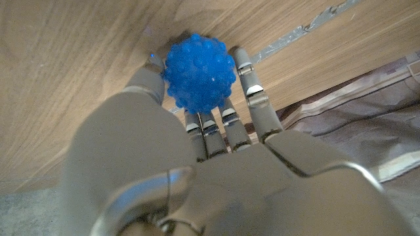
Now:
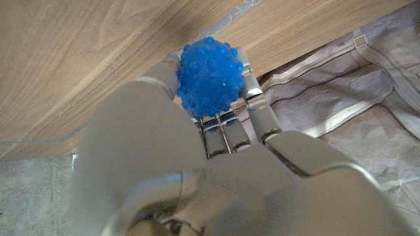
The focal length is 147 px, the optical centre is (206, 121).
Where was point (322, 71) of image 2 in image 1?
[367, 103]
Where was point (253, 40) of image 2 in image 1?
[284, 75]
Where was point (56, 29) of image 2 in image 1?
[52, 86]
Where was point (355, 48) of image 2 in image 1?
[411, 75]
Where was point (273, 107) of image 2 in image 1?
hidden
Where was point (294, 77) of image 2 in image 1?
[328, 108]
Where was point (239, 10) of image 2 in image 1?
[272, 48]
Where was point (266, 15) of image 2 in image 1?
[304, 50]
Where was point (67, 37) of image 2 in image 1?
[66, 93]
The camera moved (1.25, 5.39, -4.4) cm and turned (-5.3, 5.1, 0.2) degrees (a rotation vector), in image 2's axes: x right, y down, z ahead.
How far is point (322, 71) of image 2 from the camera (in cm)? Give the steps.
In image 1: (367, 103)
Lens distortion: small, but non-square pixels can throw off triangulation
Depth ≈ 39.5 cm
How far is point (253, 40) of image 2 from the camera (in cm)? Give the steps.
In image 1: (284, 75)
Lens distortion: small, but non-square pixels can throw off triangulation
Depth ≈ 28.3 cm
